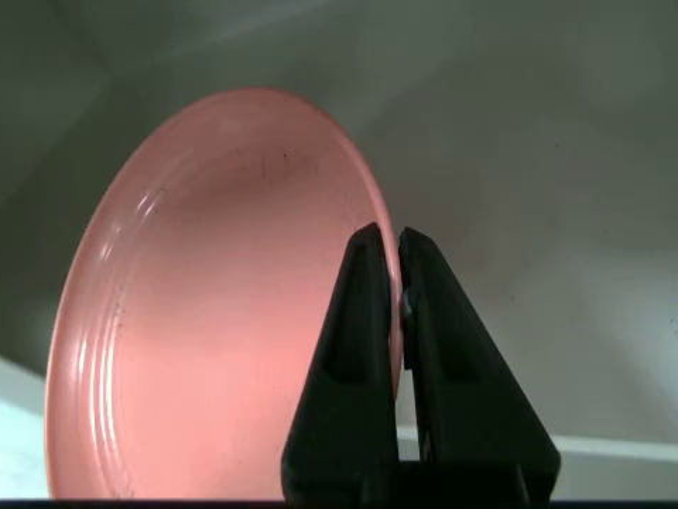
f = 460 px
<question>How long would a straight line from the surface at (x=273, y=290) to the surface at (x=629, y=211) be?
1) 15.4 centimeters
2) 44.2 centimeters
3) 9.1 centimeters
4) 26.0 centimeters</question>
<answer>1) 15.4 centimeters</answer>
<question>Depth estimate for the surface at (x=273, y=290), please.
1) 31.1 centimeters
2) 8.6 centimeters
3) 16.3 centimeters</question>
<answer>3) 16.3 centimeters</answer>
<question>Give me the direct distance from the surface at (x=541, y=241) to the surface at (x=64, y=396).
1) 21.0 centimeters
2) 39.2 centimeters</question>
<answer>1) 21.0 centimeters</answer>
<question>If I drew a straight line from the surface at (x=249, y=197) to the surface at (x=93, y=375), how long would it be?
1) 9.9 centimeters
2) 5.5 centimeters</question>
<answer>1) 9.9 centimeters</answer>
<question>Compute the depth of the surface at (x=93, y=375) in camera coordinates.
1) 19.3 centimeters
2) 11.0 centimeters</question>
<answer>1) 19.3 centimeters</answer>
